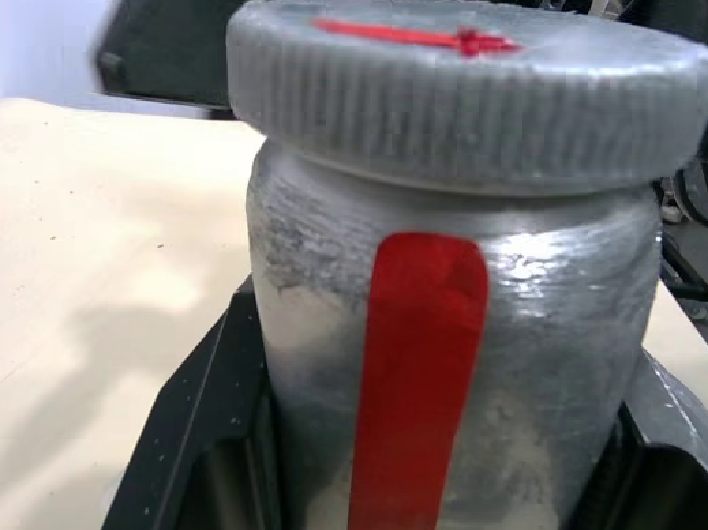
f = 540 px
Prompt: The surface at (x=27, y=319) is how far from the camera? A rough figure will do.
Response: Somewhere near 34 cm.

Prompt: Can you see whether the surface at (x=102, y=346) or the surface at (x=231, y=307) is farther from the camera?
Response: The surface at (x=102, y=346) is the farther one.

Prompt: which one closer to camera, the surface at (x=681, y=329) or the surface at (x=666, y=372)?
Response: It looks like the surface at (x=666, y=372) is nearer.

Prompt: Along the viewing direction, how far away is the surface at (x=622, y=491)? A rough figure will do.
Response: Approximately 6 cm.

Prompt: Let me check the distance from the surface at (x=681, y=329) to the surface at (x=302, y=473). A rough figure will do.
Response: Around 37 cm.

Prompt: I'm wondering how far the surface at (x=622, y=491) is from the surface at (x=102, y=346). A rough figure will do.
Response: 31 cm or so.

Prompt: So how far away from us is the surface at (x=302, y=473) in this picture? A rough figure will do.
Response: Approximately 6 cm.

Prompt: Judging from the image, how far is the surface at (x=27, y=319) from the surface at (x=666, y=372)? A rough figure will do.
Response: My estimate is 36 cm.

